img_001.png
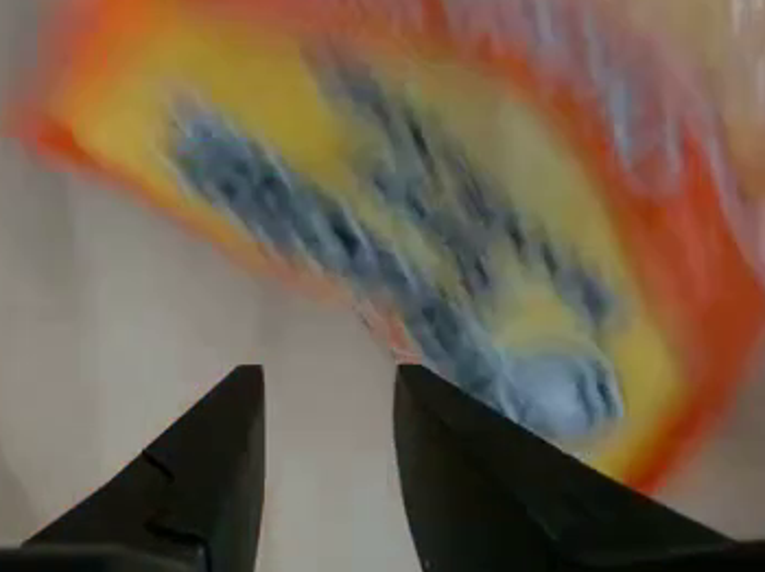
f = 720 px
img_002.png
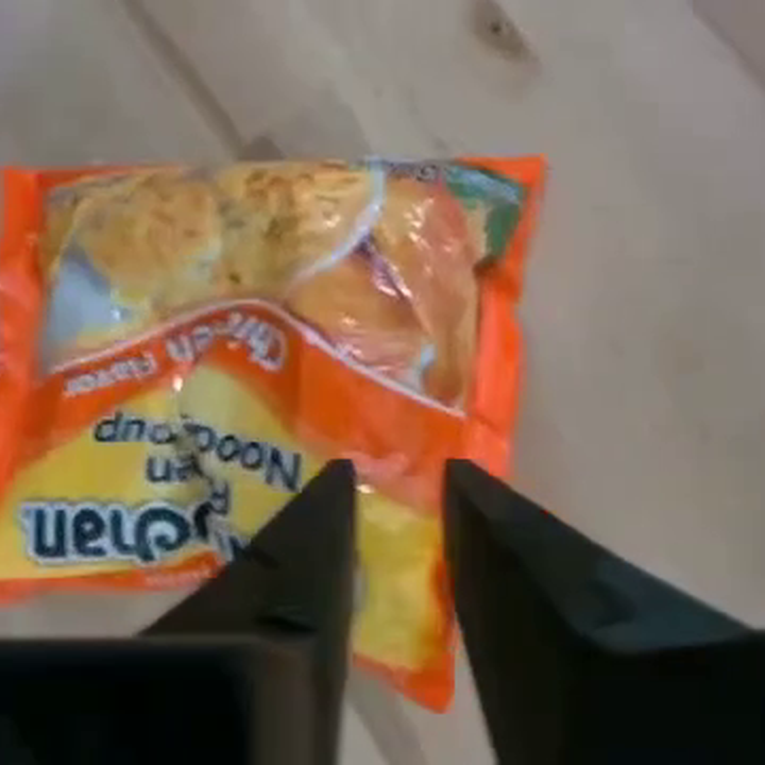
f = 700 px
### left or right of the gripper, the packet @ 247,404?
Left

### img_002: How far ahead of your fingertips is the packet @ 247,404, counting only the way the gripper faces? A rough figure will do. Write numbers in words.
Four centimetres

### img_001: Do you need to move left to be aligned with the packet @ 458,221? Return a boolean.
False

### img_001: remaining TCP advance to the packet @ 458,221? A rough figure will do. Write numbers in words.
Three centimetres

